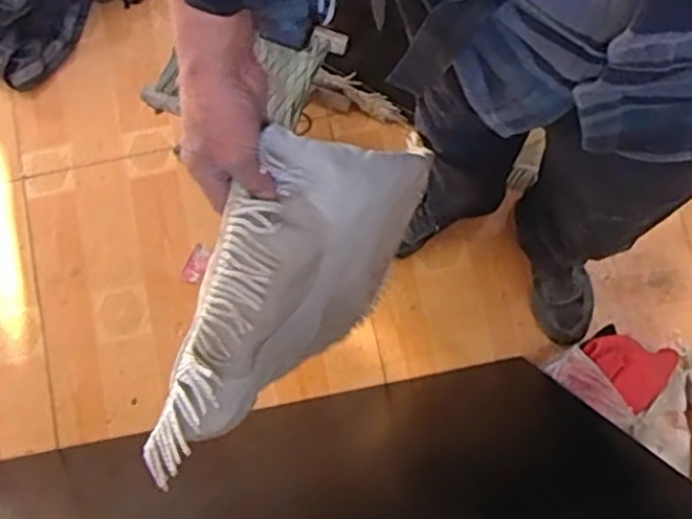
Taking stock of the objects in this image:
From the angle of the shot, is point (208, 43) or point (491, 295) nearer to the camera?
point (208, 43)

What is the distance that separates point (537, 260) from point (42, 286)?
910mm

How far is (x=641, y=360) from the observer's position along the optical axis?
1.105m

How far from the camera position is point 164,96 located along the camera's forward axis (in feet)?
3.644

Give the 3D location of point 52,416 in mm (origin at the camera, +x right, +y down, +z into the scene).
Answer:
(-529, 285, 1260)

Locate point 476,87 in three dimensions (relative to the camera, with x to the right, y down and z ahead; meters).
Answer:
(0.103, -0.135, 0.560)

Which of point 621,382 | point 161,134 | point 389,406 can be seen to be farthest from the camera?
point 161,134

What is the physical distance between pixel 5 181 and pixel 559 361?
109.8 centimetres

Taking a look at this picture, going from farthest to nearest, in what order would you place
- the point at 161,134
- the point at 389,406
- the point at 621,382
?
the point at 161,134 → the point at 389,406 → the point at 621,382

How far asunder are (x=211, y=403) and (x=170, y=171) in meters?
0.859

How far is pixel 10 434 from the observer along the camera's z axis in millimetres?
1245

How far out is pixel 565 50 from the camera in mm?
422

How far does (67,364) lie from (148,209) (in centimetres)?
32.3

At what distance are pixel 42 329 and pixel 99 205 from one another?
0.255m

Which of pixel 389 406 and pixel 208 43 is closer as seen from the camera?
pixel 208 43

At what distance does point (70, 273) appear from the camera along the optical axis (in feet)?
4.359

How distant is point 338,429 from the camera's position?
46.66 inches

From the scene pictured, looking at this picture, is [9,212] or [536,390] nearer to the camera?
[536,390]

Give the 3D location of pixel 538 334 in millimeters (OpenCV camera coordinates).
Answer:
(355, 138, 1318)

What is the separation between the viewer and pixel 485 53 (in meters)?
0.493

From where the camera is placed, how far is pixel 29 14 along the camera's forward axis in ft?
4.305

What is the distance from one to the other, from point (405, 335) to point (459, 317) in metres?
0.109

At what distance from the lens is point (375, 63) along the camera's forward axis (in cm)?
134.2
